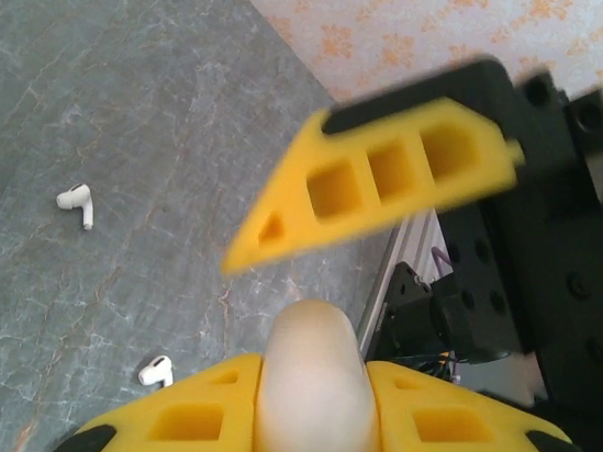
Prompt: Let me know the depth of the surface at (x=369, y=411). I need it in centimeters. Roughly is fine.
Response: 7

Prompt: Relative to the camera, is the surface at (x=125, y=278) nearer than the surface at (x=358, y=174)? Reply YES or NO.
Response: NO

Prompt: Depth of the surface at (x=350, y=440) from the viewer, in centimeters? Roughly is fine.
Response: 6

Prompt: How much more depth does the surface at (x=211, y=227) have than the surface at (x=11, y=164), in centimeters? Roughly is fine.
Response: 9

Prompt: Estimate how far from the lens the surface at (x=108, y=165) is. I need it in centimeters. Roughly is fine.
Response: 35

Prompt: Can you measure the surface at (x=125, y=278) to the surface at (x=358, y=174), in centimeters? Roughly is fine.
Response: 28

